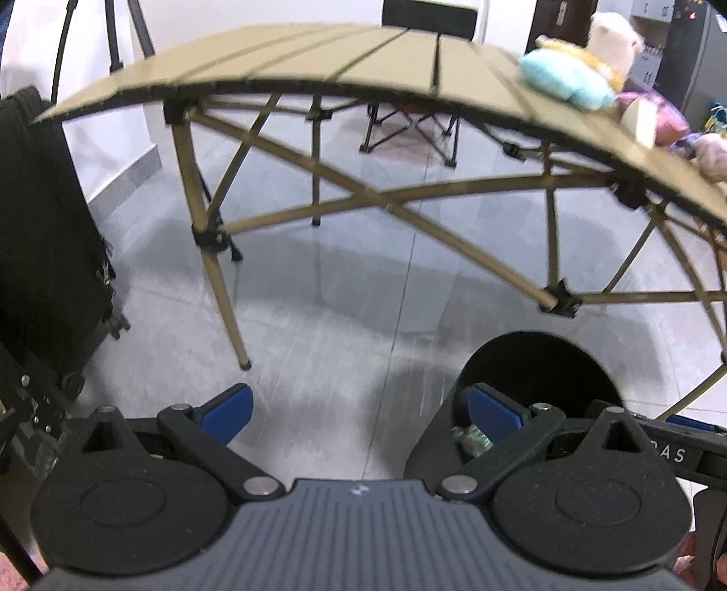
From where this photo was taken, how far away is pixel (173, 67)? 21.3 centimeters.
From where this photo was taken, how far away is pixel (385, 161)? 109.9 centimeters.
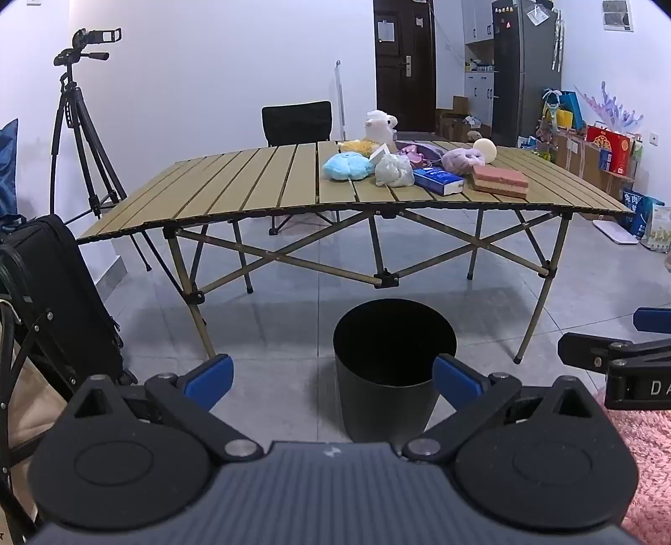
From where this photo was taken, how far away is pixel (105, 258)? 113.7 centimeters.
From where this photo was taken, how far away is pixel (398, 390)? 44.5 centimeters.
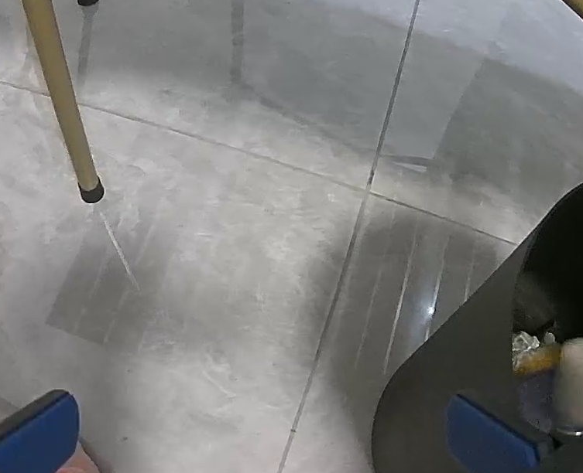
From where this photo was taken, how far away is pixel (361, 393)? 48.4 centimeters.
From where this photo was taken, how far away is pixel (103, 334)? 48.1 centimeters.
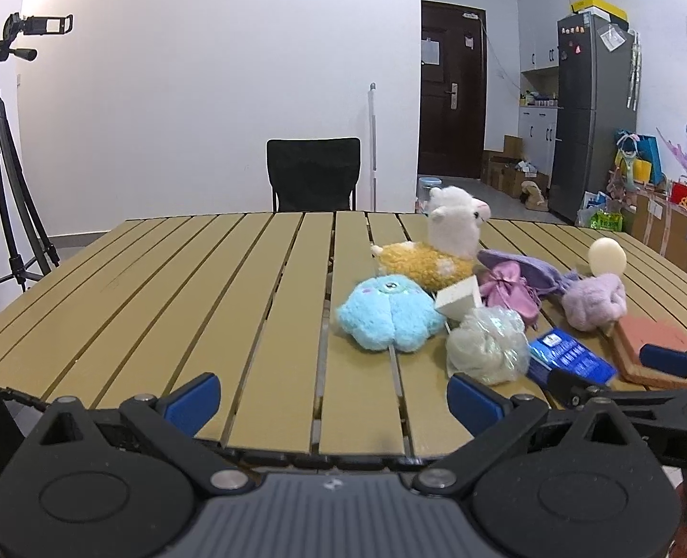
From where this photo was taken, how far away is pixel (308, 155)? 130.5 centimeters.
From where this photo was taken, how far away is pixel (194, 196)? 184.1 centimeters.
